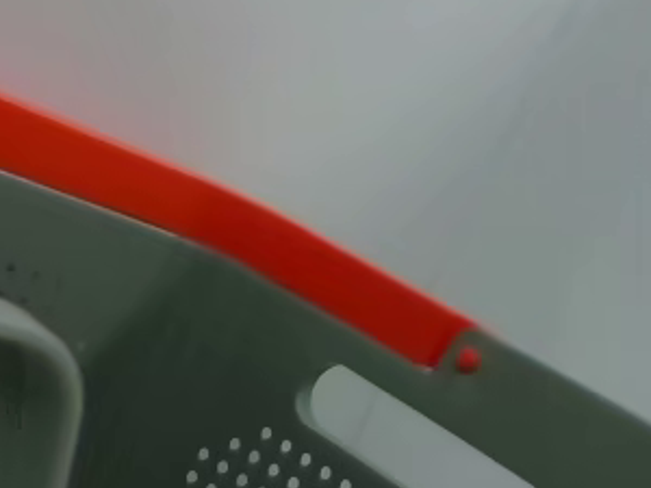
Compute the norm of the vector from pixel (500,35) to pixel (137,230).
A: 22.3 cm
B: 40.4 cm
Answer:
A
Estimate how far pixel (172,261) lies from pixel (105,263) in the physical scene.
A: 1.4 cm
B: 2.9 cm
Answer:
B
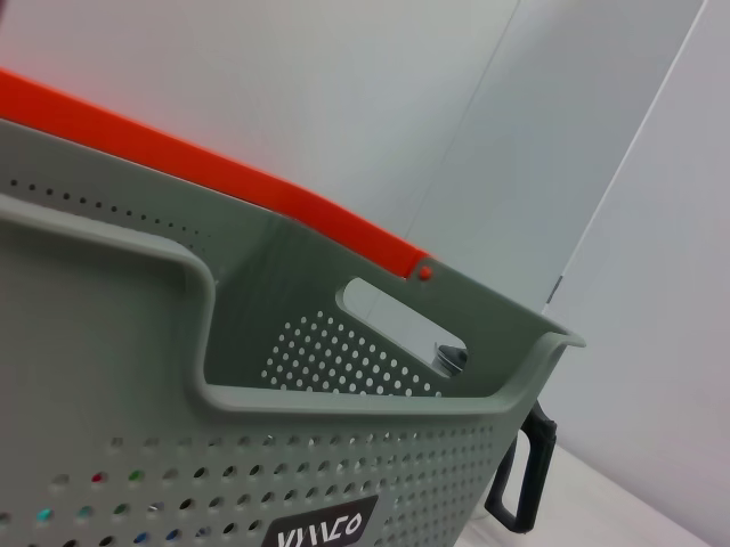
Compute the norm of the vector from pixel (483,489) to pixel (672,160).
A: 120.6 cm
B: 382.2 cm
C: 67.7 cm
D: 214.7 cm
Answer:
C
Estimate how far pixel (546,79) lies from pixel (706,62) in the physical scene.
A: 11.2 cm
B: 18.5 cm
C: 30.5 cm
Answer:
C
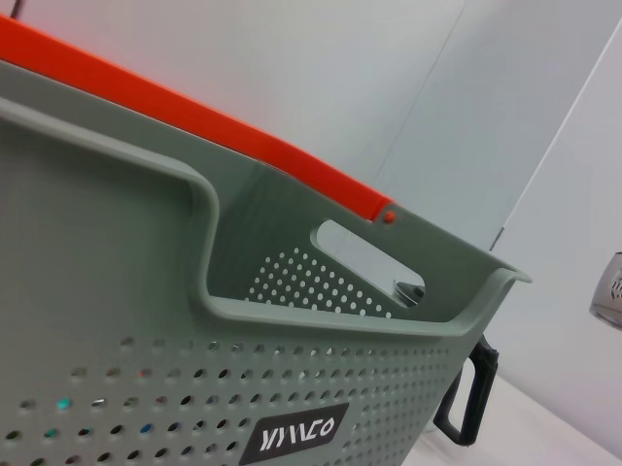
Compute the norm of the vector from pixel (464,357) to pixel (604,433).
A: 118.5 cm
B: 166.2 cm
C: 60.3 cm
D: 84.6 cm
Answer:
C
Estimate how far pixel (413,364) lies from pixel (183,409) in the physical scene.
A: 30.0 cm
B: 14.0 cm
C: 64.3 cm
Answer:
B
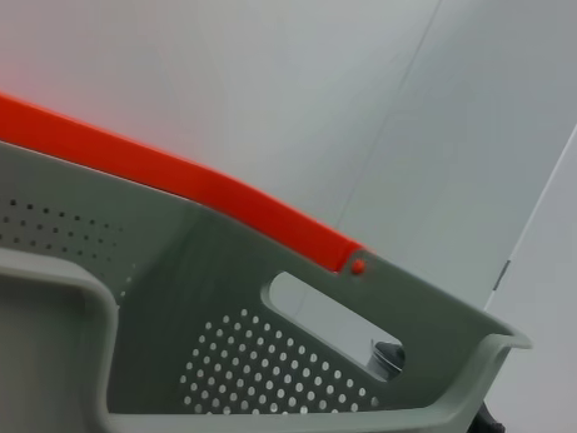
Compute the norm of the vector from pixel (160,137) to pixel (118,58).
A: 6.1 cm
B: 3.8 cm
Answer:
A
Estimate how far pixel (404,91) lies from pixel (384,178) in the physical scene.
A: 3.3 cm
B: 5.1 cm
C: 2.1 cm
D: 8.0 cm
Answer:
D
